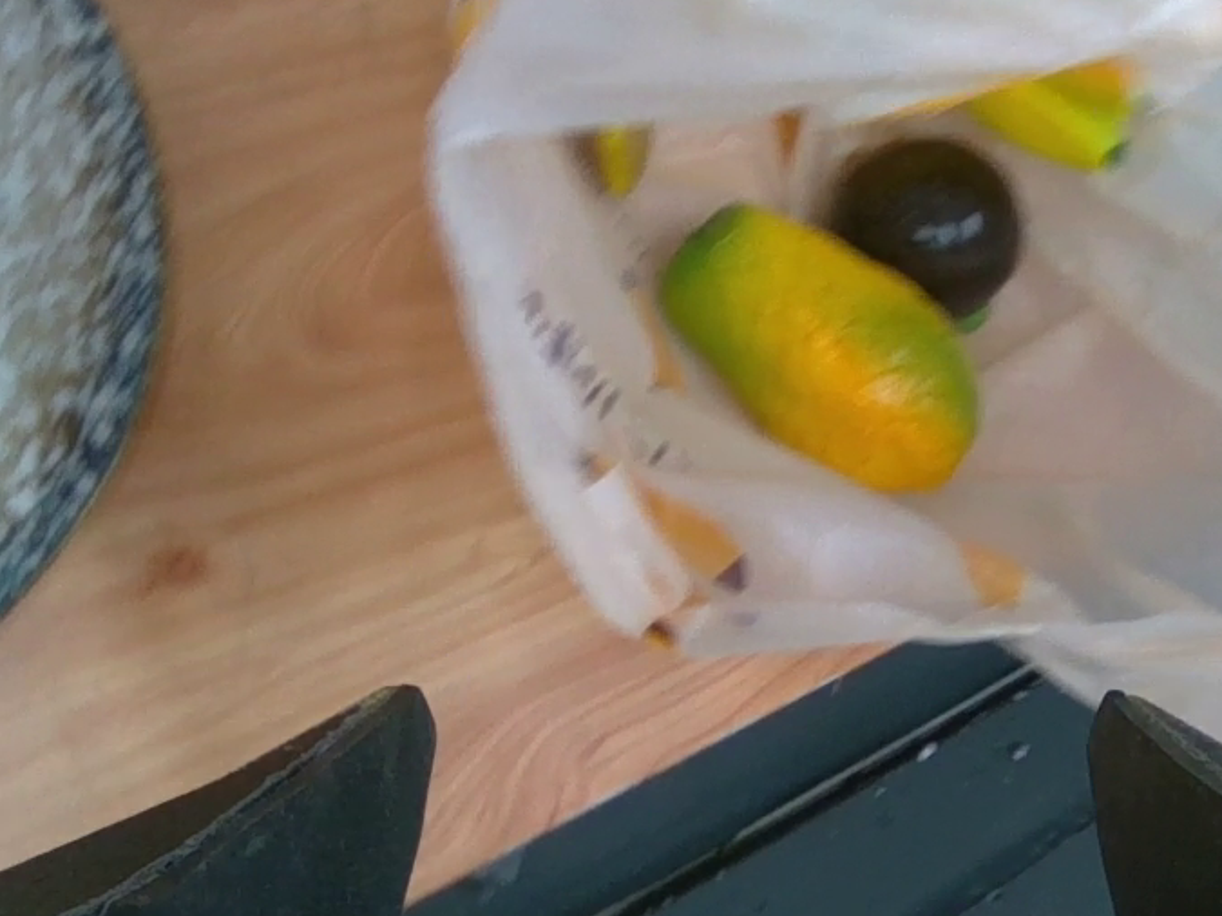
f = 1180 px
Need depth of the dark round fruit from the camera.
34.3 centimetres
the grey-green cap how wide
not visible
